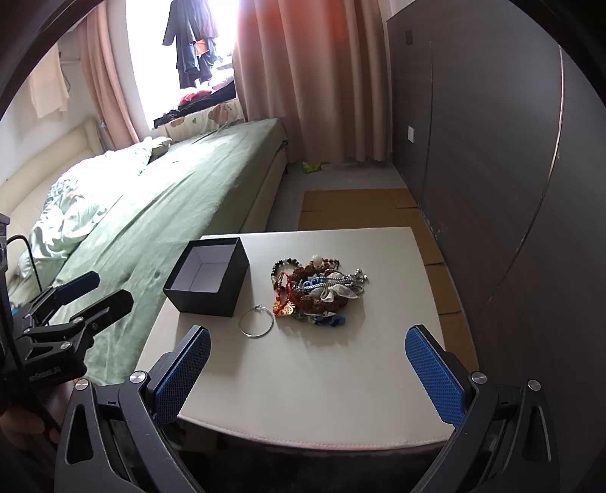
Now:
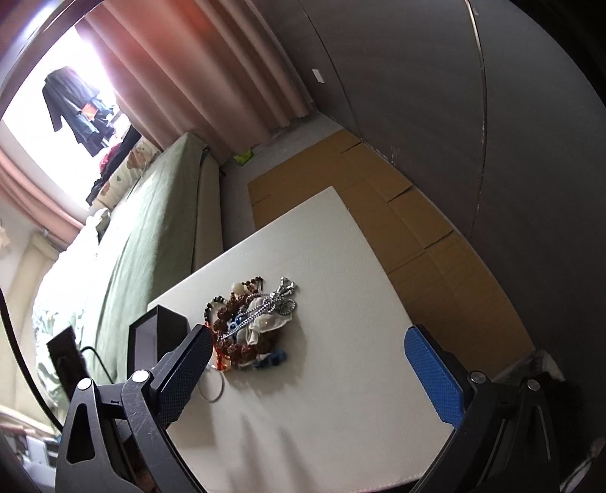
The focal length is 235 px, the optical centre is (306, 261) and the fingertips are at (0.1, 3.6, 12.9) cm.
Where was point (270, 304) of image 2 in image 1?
[347, 281]
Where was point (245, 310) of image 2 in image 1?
[325, 276]
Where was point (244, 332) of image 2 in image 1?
[320, 290]
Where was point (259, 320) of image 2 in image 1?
[338, 286]
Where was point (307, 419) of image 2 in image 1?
[346, 374]
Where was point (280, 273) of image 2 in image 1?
[355, 266]
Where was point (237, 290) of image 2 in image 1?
[316, 261]
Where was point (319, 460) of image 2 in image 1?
[343, 411]
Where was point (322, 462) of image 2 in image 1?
[345, 413]
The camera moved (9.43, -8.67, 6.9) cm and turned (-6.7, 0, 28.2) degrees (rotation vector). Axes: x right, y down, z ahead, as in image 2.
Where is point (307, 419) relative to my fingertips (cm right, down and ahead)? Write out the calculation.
In image 1: (346, 374)
Lens distortion: too large to triangulate
Estimated depth ≈ 18.7 cm
Right of the camera ≈ 0.1 cm
Down from the camera ≈ 15.1 cm
Offset = (right, down, depth) - fingertips = (0.1, 15.1, 18.7) - (0.1, 3.6, 12.9) = (0.0, 11.5, 5.8) cm
Would closing now pinch that exact spot? no
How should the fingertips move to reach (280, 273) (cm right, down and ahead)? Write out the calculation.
In image 1: (355, 266)
Lens distortion: small
Corrected for the turn = (355, 266) rotated by (6.7, 0, -28.2) degrees = (345, 215)
Parallax in x = 345 - 280 = 65 px
Pixels from centre = 345 - 306 = 39 px
Depth = (focal length * move right - pixels from centre * move ahead) / parallax = (235 * 9.43 - 39 * 6.9) / 65 = (2216.05 - 269.1) / 65 = 1946.95 / 65 = 30.0 cm
Right of the camera = (x - centre x) * depth / focal length = (280 - 306) * 30.0 / 235 = -3.3 cm
Down from the camera = (y - centre y) * depth / focal length = (273 - 261) * 30.0 / 235 = 1.5 cm
Offset = (right, down, depth) - fingertips = (-3.3, 1.5, 30.0) - (0.1, 3.6, 12.9) = (-3.4, -2.1, 17.1) cm
Would closing now pinch that exact spot? no
